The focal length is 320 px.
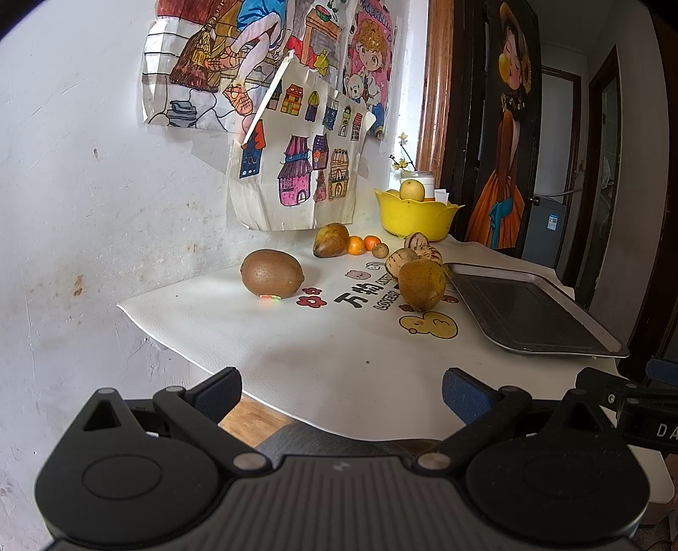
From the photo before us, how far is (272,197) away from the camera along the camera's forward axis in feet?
1.388

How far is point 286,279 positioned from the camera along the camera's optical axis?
0.989 feet

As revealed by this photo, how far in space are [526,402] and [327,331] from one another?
0.663 ft

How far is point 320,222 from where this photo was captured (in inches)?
21.44

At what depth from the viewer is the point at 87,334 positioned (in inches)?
8.89

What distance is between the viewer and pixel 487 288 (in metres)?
0.438

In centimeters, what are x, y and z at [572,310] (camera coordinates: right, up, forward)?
(33.5, -2.4, 36.6)

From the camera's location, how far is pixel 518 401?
83 millimetres

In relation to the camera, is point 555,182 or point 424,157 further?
point 555,182

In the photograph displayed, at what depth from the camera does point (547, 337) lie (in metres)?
0.299

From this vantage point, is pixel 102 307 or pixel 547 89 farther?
pixel 547 89

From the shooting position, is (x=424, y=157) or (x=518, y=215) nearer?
(x=424, y=157)

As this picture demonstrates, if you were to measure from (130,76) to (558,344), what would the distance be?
0.511 m

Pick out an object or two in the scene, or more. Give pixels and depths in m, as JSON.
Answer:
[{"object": "yellow bowl", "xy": [413, 218], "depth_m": 0.657}, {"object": "empty dark metal tray", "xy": [530, 311], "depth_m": 0.369}, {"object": "brown kiwi", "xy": [272, 272], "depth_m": 0.295}, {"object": "green-brown pear", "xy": [422, 284], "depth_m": 0.315}]

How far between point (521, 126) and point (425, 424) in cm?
148.9

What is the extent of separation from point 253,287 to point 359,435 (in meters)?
0.185

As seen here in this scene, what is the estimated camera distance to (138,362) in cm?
28.6

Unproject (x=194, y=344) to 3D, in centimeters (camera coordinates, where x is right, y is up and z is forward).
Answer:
(-11.4, -3.9, 22.2)
